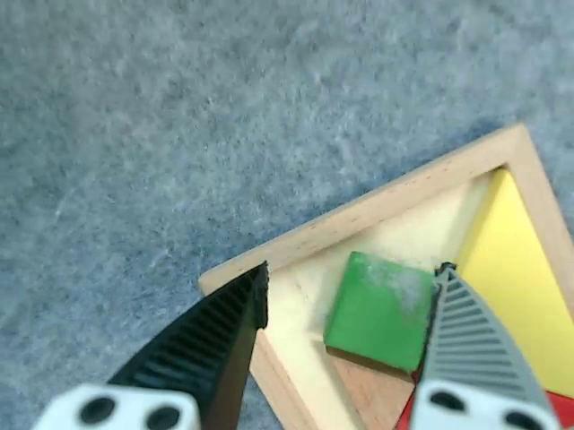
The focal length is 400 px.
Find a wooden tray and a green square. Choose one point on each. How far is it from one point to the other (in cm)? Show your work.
Wooden tray: at (413, 221), depth ≈ 14.3 cm
Green square: at (379, 317), depth ≈ 14.2 cm
Gap in the image plane ≈ 3.6 cm
Depth gap = 14.3 - 14.2 = 0.1 cm
Total distance = √(gap in the image plane² + depth gap²) = √(3.6² + 0.1²) = 3.6 cm
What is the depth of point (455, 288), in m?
0.112
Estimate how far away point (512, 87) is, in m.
0.134
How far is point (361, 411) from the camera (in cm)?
15.2
